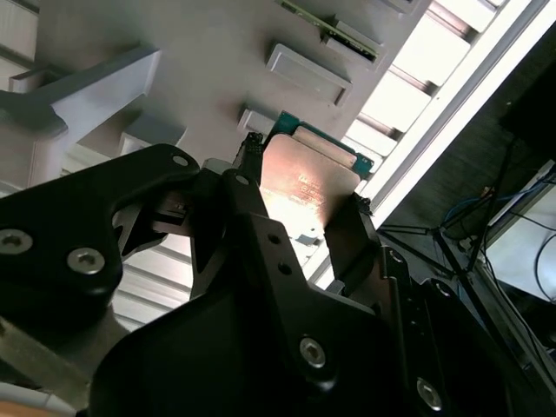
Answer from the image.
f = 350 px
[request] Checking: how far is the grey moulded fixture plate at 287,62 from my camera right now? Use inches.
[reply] 8.7 inches or so.
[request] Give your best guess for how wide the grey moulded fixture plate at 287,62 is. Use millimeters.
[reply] Just about 18 millimeters.
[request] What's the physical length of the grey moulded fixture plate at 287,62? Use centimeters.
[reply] I'd put the grey moulded fixture plate at 287,62 at 5.8 centimeters.
